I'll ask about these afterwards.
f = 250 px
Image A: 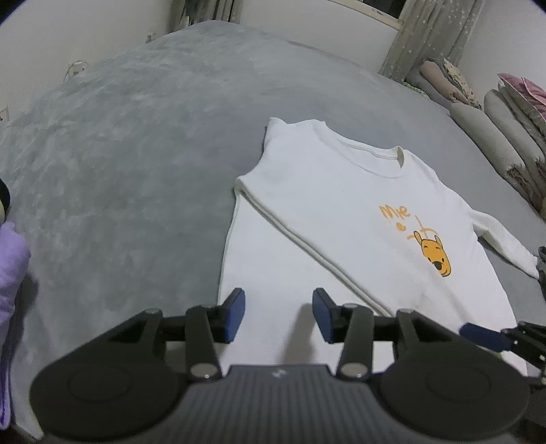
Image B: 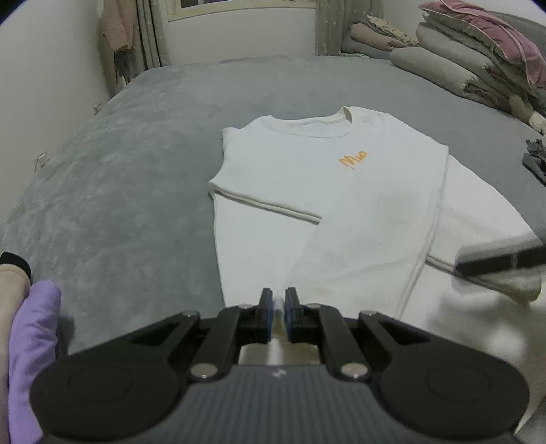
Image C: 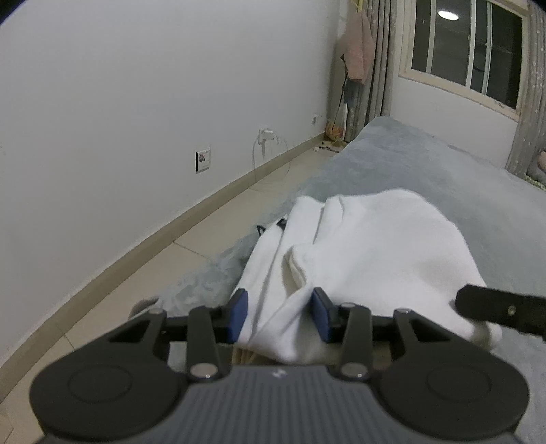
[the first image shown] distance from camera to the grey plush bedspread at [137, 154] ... 0.224 meters
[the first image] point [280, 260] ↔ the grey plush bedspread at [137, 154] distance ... 0.183 meters
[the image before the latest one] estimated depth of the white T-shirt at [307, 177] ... 0.272 meters
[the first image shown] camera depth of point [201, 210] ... 0.206 meters
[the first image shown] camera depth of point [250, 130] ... 0.308 meters
